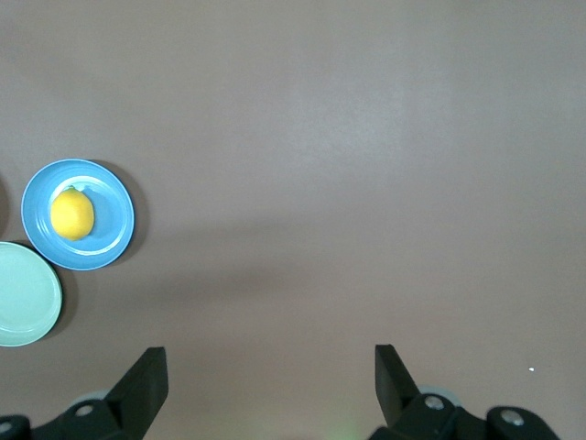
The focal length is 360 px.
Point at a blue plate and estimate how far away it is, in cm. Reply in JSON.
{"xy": [106, 242], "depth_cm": 63.5}
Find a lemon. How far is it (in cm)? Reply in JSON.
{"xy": [71, 208], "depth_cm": 57.8}
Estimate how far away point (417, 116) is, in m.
0.613
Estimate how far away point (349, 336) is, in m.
0.668
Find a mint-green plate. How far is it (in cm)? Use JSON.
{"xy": [29, 281], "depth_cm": 64.8}
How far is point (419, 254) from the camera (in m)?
0.645
